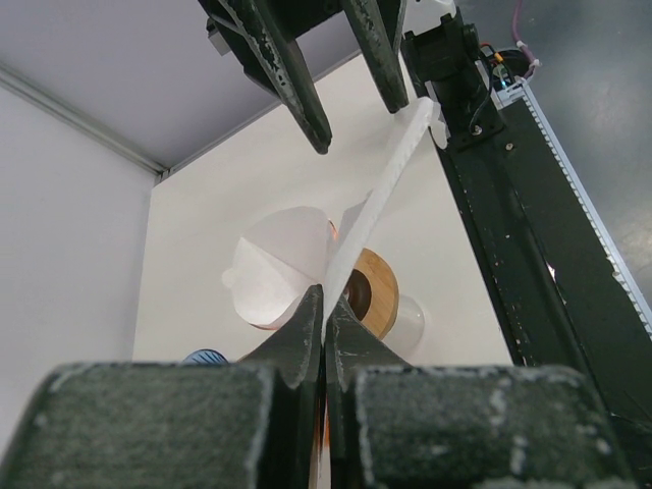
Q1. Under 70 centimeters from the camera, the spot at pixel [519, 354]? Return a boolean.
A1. true

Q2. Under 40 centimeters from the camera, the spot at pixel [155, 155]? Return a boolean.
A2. false

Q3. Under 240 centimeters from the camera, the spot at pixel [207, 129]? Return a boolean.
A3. true

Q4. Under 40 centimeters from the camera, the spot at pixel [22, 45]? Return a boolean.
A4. false

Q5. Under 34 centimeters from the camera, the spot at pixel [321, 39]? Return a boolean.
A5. false

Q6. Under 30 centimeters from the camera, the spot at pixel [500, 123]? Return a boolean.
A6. false

